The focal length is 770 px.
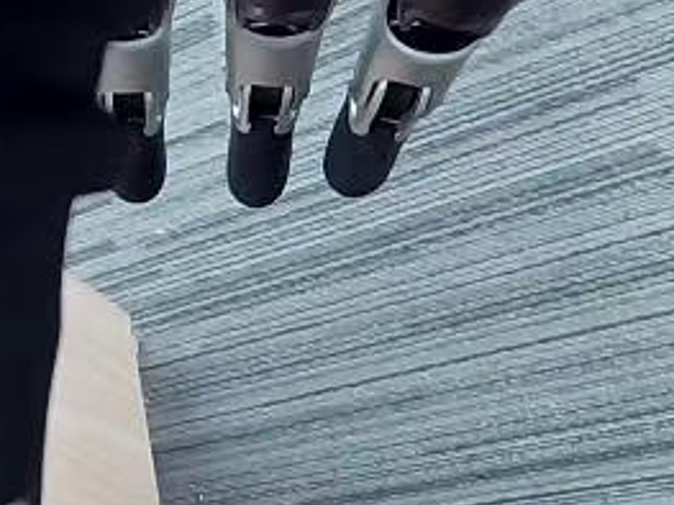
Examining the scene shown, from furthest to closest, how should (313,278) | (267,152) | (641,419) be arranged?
(313,278), (641,419), (267,152)

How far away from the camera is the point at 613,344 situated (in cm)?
63.1

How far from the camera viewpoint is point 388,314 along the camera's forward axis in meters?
0.687

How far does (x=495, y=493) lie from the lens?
60.2cm

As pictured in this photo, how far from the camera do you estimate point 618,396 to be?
61.5cm

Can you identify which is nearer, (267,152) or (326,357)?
(267,152)

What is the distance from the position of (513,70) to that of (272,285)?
271mm

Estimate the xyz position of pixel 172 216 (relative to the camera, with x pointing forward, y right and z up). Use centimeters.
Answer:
(79.0, -16.6, 3.8)

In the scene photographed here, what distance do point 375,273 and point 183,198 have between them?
0.723 feet

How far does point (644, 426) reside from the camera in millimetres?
601

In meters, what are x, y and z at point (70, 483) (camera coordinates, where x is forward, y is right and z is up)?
(0.527, -0.192, -0.168)

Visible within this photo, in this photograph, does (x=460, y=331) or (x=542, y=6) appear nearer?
(x=460, y=331)

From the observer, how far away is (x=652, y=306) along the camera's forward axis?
63.7 cm

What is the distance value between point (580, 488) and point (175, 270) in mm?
404

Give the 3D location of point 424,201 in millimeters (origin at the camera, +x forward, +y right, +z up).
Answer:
(724, 71, 41)

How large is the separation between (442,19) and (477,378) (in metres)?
0.540

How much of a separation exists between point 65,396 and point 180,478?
0.527ft

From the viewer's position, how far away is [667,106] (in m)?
0.700

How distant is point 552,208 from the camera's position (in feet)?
2.265

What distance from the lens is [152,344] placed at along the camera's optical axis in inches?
28.85

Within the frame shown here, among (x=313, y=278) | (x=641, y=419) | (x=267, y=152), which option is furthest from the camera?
(x=313, y=278)

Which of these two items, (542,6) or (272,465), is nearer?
(272,465)

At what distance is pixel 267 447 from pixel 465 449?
16.0 centimetres
